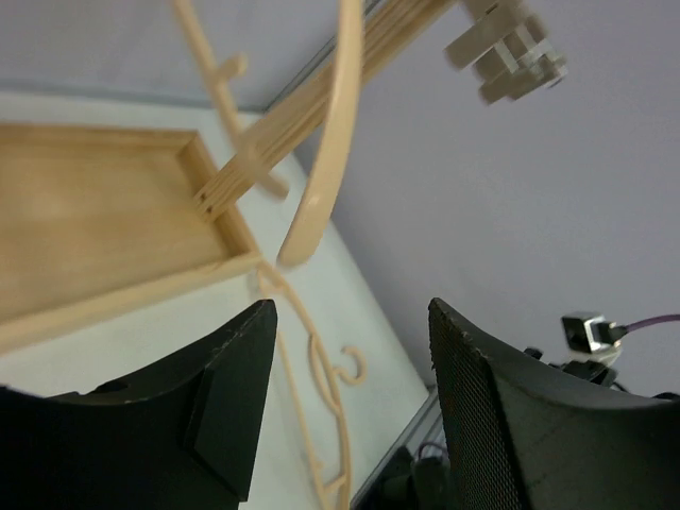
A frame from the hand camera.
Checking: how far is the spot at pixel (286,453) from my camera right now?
approx. 57.0 cm
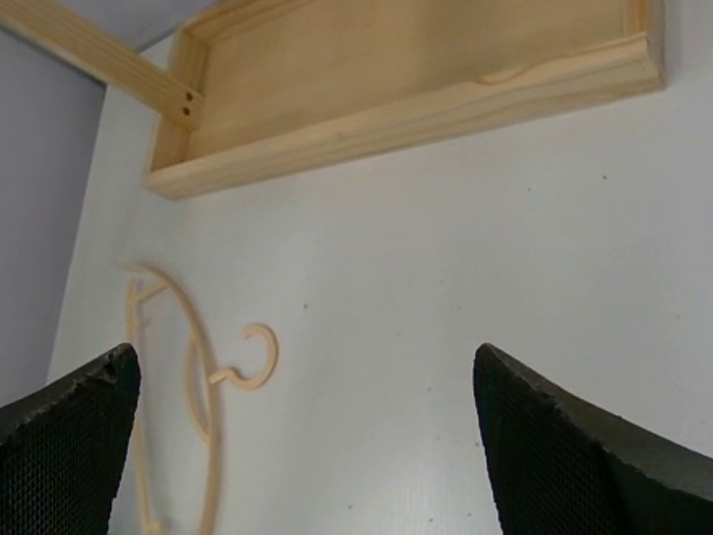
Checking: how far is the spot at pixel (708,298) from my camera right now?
approx. 40.6 cm
